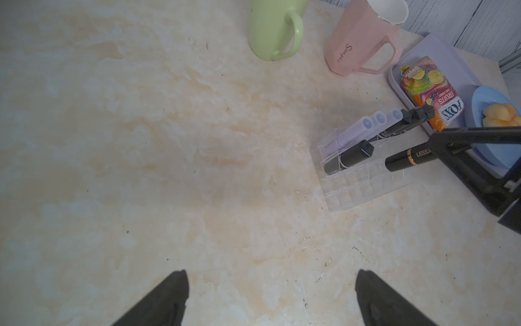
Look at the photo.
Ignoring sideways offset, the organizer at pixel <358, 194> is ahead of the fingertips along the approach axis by 187 millimetres.
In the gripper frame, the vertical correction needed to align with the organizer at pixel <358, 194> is 76 millimetres down.
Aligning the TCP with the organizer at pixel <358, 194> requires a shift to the right.
